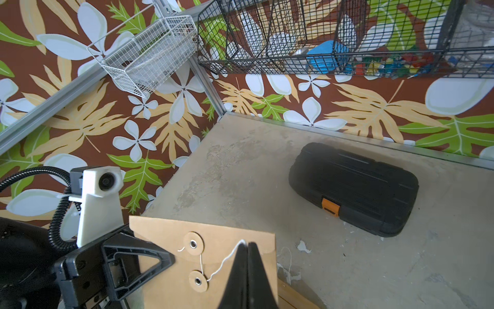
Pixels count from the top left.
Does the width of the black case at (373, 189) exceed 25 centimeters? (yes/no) no
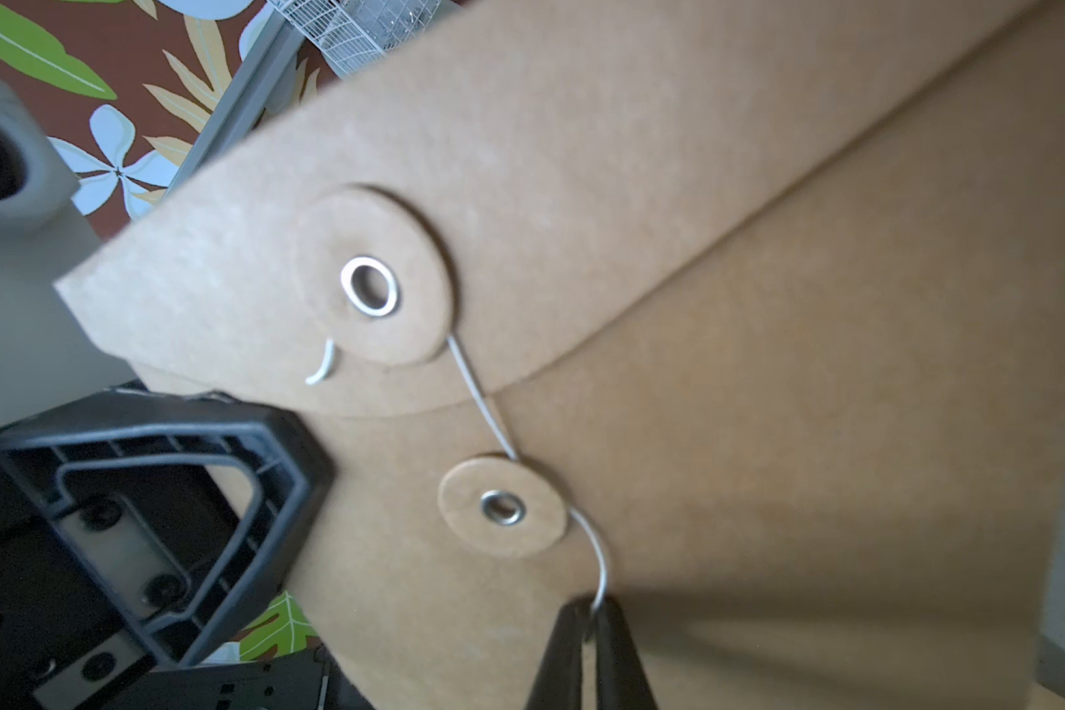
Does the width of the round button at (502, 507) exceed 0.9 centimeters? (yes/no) yes
